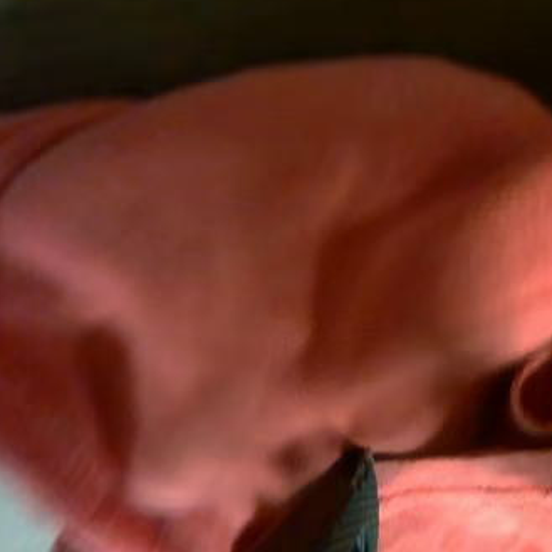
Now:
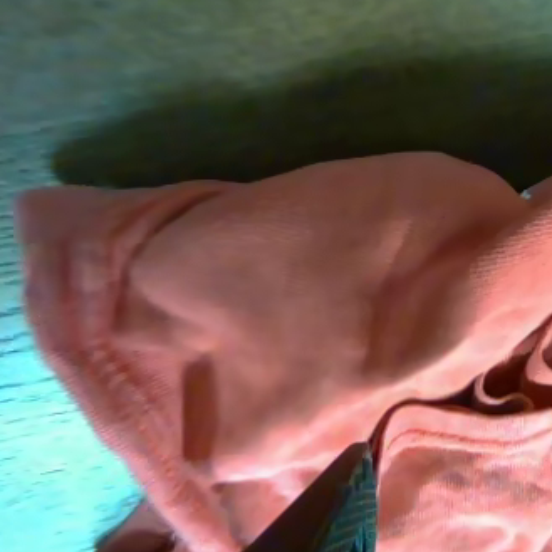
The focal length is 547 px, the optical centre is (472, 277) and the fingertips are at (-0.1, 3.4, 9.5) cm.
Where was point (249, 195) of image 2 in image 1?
[150, 118]
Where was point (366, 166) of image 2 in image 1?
[323, 76]
